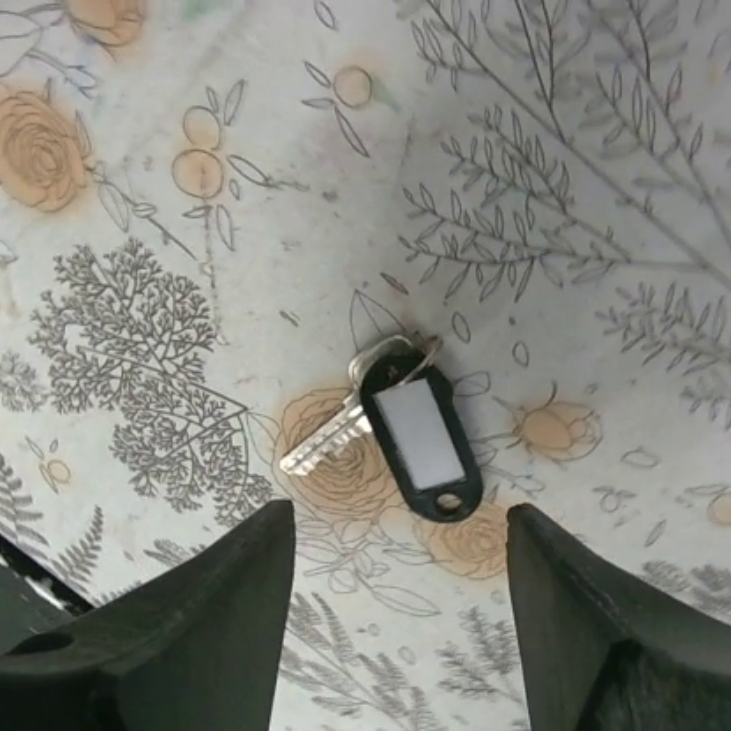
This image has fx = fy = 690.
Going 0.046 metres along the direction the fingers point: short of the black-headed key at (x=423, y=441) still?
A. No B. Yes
A
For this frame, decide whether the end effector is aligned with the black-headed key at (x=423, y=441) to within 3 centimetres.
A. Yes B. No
A
